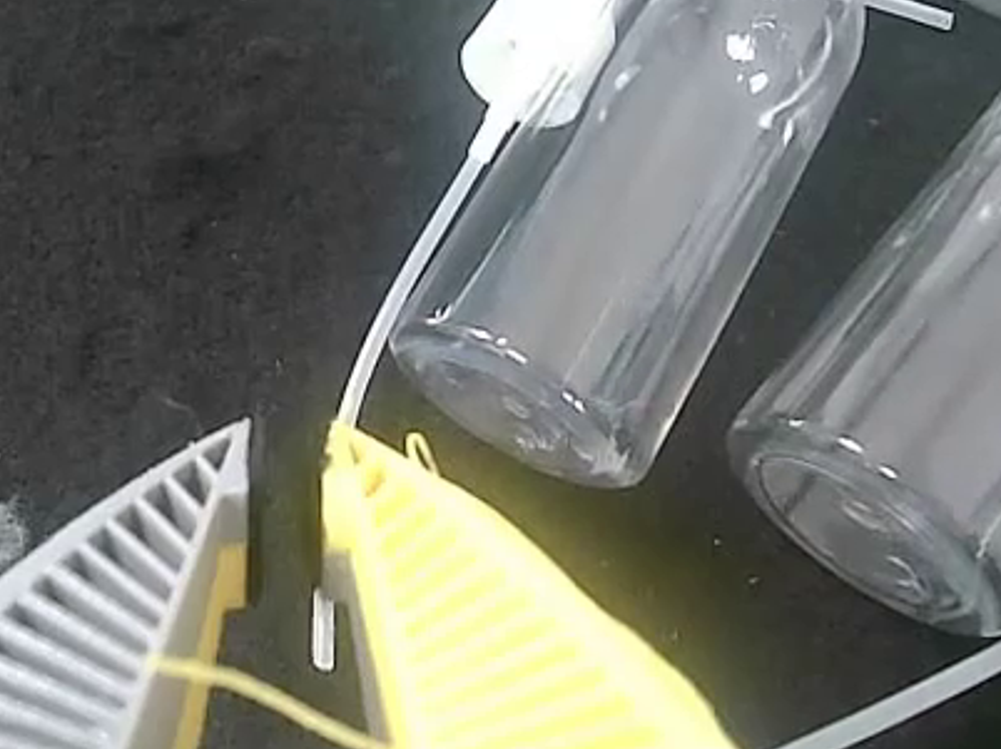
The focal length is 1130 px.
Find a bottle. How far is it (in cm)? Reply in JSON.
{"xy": [559, 324], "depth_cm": 16.0}
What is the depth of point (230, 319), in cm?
20.6
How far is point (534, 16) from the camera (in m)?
0.194
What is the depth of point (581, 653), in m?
0.096
